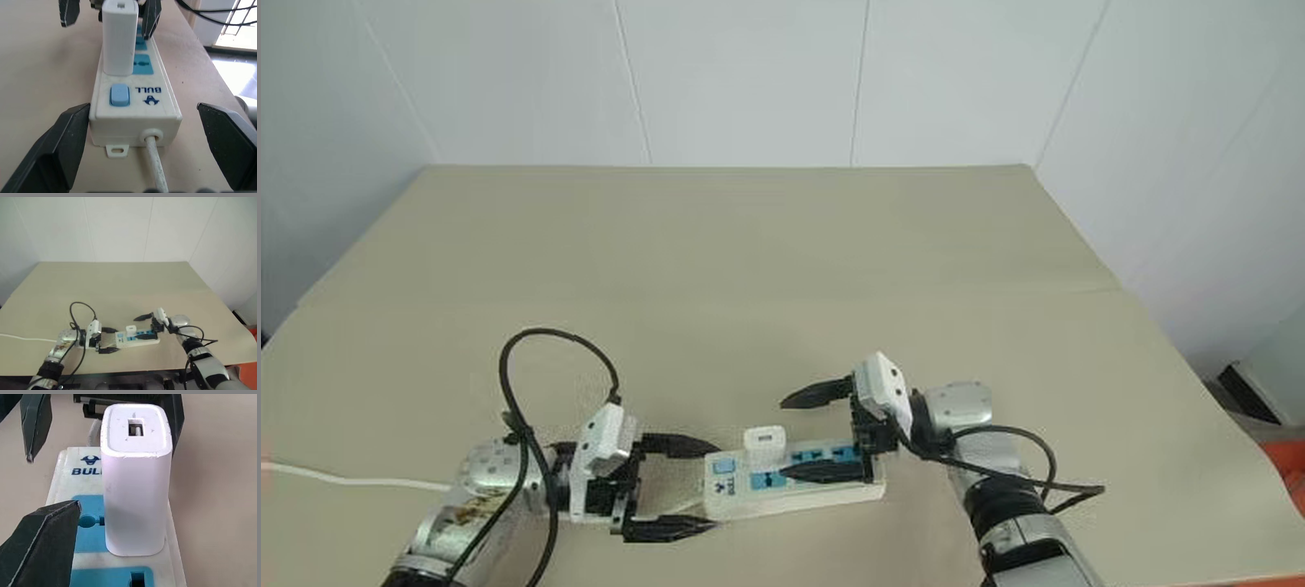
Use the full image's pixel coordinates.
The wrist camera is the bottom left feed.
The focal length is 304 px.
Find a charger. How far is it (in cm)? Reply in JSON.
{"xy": [136, 479], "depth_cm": 10.8}
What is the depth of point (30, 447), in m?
0.170
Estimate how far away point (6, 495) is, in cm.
19.5
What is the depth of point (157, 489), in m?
0.111
